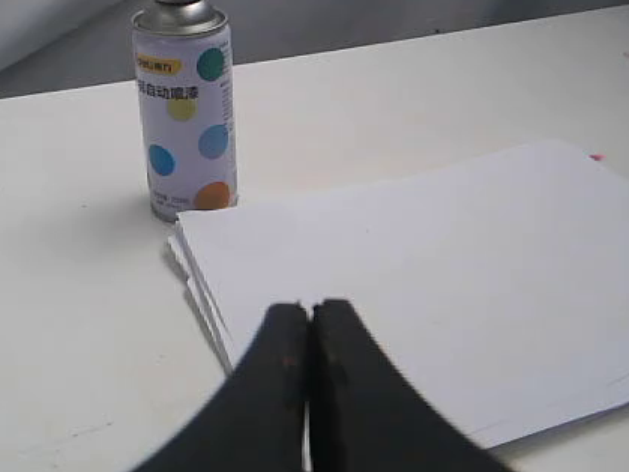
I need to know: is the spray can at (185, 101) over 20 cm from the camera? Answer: Yes
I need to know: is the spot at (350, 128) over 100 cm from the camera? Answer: No
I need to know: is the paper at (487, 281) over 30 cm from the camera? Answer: Yes
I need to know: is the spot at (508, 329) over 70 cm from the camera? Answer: No
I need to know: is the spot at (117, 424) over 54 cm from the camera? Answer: No
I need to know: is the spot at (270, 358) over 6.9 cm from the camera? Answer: Yes
